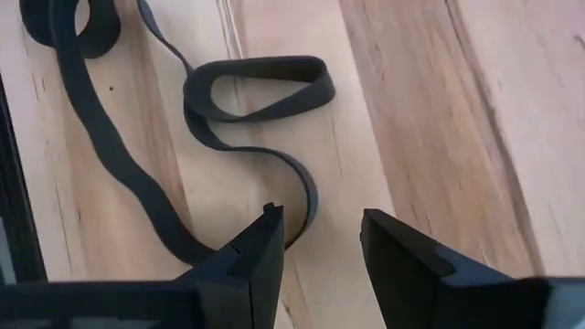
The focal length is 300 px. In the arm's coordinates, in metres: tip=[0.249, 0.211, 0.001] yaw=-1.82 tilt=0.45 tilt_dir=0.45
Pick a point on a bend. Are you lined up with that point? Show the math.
Bend: pixel (312, 203)
Where the gripper would land: (332, 210)
Gap right in the picture ≈ -0.008 m
Gap up in the picture ≈ 0.003 m
Picture right, in the arm's axes = (cos(yaw), sin(yaw)) = (cos(-1.82), sin(-1.82)) = (-0.247, -0.969)
Picture up, in the arm's axes = (-sin(yaw), cos(yaw)) = (0.969, -0.247)
Move = gap right * picture right + gap up * picture up = -0.008 * (-0.247, -0.969) + 0.003 * (0.969, -0.247) = (0.005, 0.007) m
Goal = tip + move = (0.249, 0.211) + (0.005, 0.007) = (0.254, 0.218) m
Length of the move = sqrt(0.005^2 + 0.007^2) = 0.009 m
Lined up (within 0.02 m)? 0.009 < 0.02, so yes
